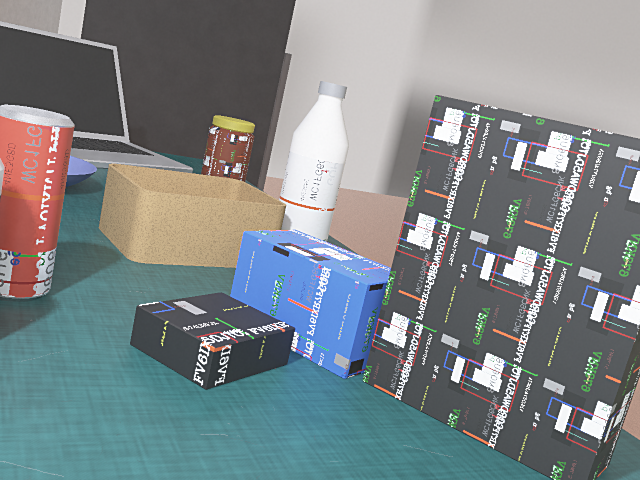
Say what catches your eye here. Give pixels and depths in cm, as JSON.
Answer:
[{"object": "jar", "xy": [228, 148], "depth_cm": 109.7}, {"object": "bottle", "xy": [316, 165], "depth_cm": 75.1}]

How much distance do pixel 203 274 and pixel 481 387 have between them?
312 millimetres

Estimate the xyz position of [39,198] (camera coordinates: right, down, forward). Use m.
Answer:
(-0.195, -0.029, 0.490)

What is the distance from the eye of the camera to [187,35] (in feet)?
6.76

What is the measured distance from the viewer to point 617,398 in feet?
1.34

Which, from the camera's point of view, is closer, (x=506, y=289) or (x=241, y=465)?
(x=241, y=465)

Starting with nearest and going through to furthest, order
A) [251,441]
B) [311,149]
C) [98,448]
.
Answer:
[98,448] < [251,441] < [311,149]

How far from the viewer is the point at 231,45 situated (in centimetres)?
212.1

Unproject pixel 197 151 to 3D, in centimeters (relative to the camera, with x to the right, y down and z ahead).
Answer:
(-37.7, -27.2, 217.2)

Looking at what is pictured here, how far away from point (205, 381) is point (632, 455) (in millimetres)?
297

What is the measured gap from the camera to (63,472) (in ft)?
1.07

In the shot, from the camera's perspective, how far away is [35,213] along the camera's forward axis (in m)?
0.49

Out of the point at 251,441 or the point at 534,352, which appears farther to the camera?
the point at 534,352

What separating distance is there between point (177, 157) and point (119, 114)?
0.13m

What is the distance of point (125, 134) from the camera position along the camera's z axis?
132.9 cm

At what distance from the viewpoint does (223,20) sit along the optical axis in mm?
2090

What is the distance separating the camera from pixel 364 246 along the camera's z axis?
4.02 m

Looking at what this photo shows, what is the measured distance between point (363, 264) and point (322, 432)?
0.16 m
